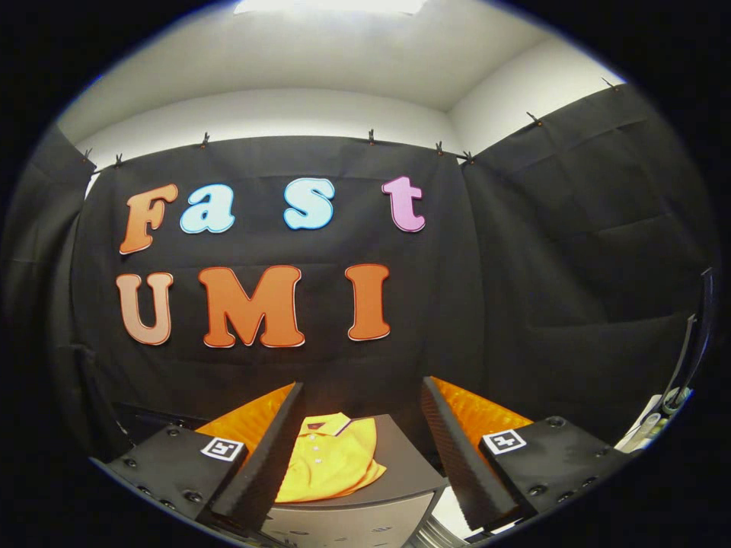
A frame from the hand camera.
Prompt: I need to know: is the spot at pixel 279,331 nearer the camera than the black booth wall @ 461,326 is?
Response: Yep.

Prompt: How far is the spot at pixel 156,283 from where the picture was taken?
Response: Roughly 70.2 cm.

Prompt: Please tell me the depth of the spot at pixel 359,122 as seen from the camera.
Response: Roughly 147.5 cm.

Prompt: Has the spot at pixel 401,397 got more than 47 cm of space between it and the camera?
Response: Yep.

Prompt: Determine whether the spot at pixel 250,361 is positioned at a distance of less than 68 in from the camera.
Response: Yep.

